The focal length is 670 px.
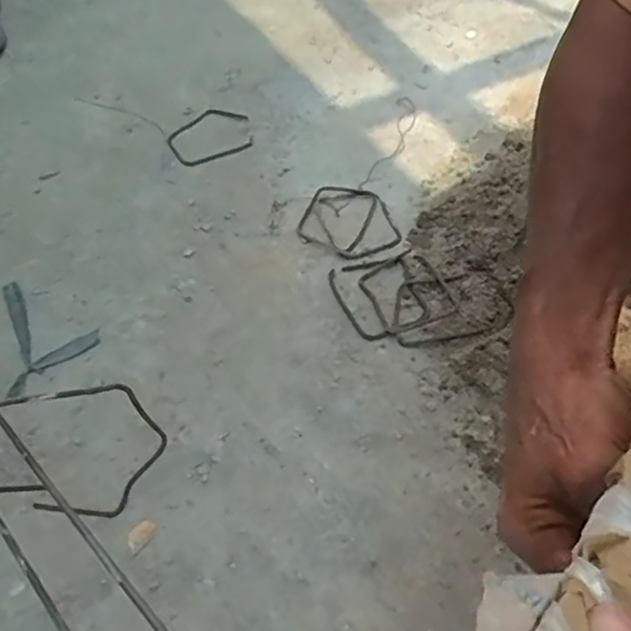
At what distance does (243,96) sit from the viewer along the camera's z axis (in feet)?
3.170

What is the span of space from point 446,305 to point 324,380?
0.146 metres

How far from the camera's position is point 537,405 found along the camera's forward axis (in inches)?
11.77

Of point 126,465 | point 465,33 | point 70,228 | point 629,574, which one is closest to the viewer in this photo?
point 629,574

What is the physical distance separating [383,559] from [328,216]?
0.403 metres

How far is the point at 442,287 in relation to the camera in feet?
2.222

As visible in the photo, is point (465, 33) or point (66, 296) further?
point (465, 33)

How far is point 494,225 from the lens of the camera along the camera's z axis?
0.683m

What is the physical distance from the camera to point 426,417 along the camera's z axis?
591 millimetres

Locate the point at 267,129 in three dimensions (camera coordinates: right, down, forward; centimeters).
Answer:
(-6.5, -25.0, 89.5)

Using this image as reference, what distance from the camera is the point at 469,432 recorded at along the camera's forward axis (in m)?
0.579

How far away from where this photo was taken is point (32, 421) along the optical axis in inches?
23.98

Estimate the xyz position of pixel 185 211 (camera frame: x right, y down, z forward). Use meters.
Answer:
(-0.156, -0.125, 0.805)

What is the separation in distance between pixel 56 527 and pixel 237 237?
36.0cm

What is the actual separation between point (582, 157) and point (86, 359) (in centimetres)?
49.2

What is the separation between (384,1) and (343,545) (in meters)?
0.963

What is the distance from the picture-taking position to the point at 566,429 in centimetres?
28.5

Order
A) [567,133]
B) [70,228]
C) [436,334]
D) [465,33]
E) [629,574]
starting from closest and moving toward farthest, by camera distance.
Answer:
[629,574], [567,133], [436,334], [70,228], [465,33]

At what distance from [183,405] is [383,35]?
74.0 cm

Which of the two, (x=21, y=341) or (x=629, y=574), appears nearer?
(x=629, y=574)

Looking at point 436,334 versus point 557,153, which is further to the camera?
point 436,334

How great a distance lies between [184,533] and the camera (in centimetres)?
53.0

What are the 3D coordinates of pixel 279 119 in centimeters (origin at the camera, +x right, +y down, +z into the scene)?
(-4.9, -26.9, 91.4)
